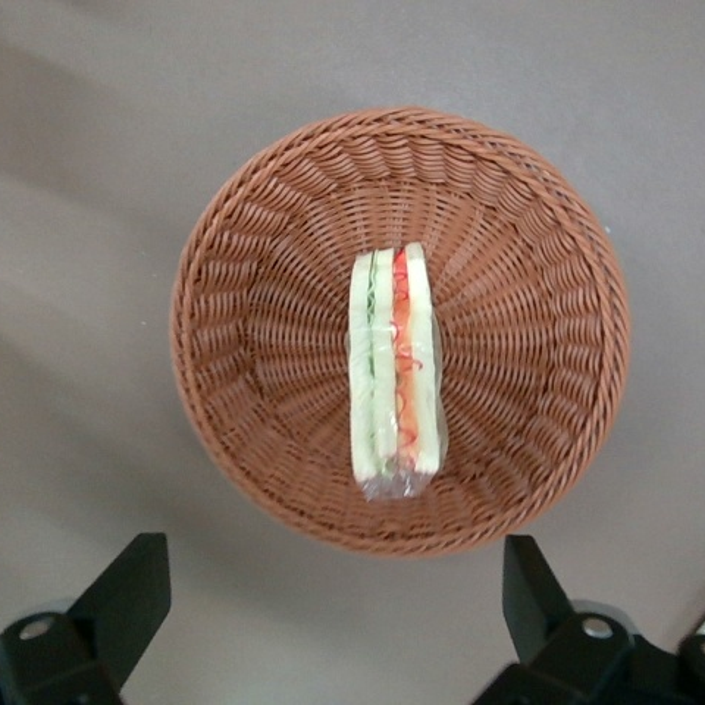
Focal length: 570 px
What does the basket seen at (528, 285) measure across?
28.9 cm
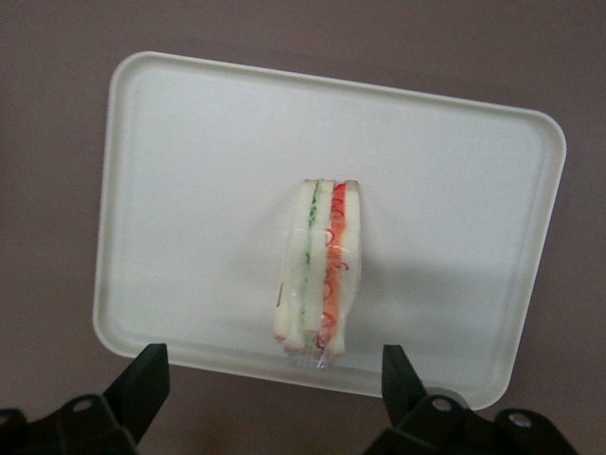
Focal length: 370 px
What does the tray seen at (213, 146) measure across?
27.1 cm
